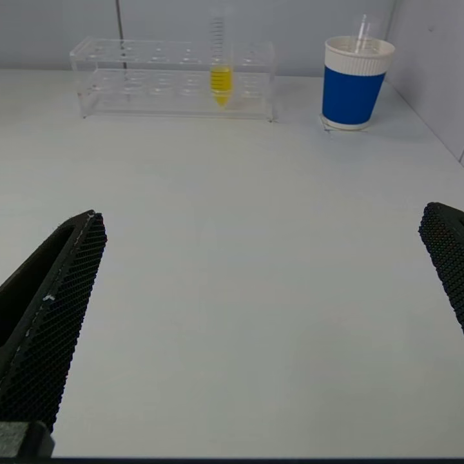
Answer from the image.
how big is the blue paper cup lengthwise
(a) 8.8 cm
(b) 18.3 cm
a
Find the depth of the blue paper cup.
(a) 93.4 cm
(b) 45.2 cm
b
How wide is the blue paper cup from the gripper's point of view?
(a) 6.2 cm
(b) 3.2 cm
(c) 1.6 cm
a
